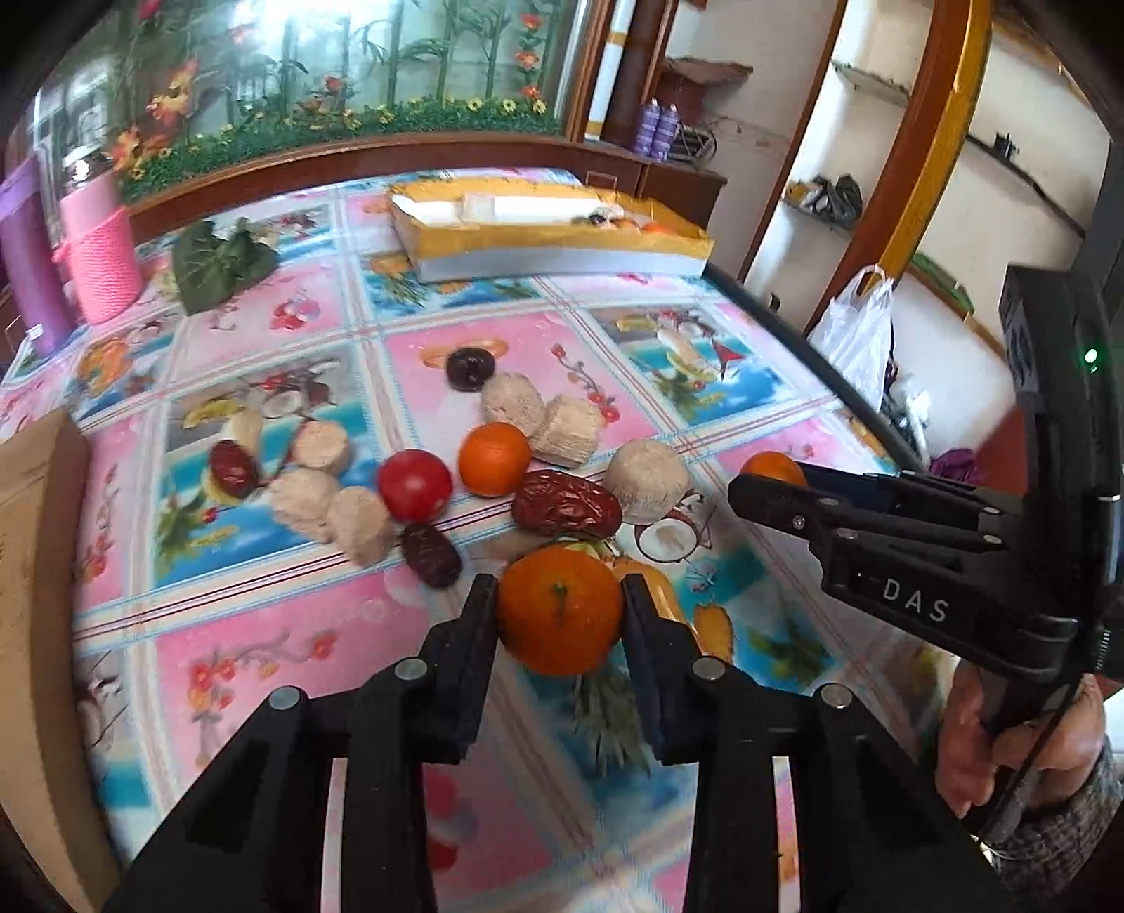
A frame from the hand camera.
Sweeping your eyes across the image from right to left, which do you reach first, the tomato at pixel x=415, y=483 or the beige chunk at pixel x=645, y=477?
The beige chunk.
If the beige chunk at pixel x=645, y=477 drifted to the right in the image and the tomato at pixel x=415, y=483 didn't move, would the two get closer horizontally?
No.
